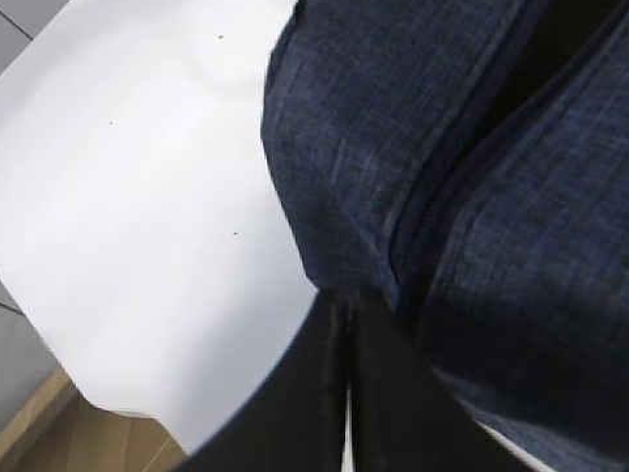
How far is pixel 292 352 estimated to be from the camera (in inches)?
3.74

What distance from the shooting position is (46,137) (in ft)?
1.969

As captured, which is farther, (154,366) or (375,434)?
(154,366)

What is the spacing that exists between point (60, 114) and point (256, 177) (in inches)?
10.82

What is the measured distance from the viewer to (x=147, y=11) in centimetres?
62.4

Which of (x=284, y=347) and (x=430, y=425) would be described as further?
(x=284, y=347)

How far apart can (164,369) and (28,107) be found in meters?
0.376

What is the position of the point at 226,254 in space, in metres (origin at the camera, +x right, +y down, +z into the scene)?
(-0.055, 0.011, 0.413)

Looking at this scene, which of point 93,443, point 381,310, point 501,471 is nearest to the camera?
point 501,471

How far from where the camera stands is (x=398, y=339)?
0.317ft

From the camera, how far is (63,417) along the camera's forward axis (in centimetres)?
137.5

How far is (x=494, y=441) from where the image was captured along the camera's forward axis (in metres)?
0.071

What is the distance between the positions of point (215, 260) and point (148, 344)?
6.5 cm

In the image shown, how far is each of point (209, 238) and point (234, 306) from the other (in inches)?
2.33

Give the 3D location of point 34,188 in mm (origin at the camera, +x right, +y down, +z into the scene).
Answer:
(-239, -41, 568)

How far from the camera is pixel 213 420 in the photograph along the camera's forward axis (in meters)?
0.360

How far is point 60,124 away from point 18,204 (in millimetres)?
83

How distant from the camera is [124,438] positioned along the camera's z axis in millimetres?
1267

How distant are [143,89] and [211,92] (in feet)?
0.277

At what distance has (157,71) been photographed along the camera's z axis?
0.561 meters

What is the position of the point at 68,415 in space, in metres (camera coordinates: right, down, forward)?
(-0.496, 0.361, 1.368)

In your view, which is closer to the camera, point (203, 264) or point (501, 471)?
point (501, 471)

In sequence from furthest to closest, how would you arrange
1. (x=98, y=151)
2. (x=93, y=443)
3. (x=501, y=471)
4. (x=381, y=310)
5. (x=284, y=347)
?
1. (x=93, y=443)
2. (x=98, y=151)
3. (x=284, y=347)
4. (x=381, y=310)
5. (x=501, y=471)
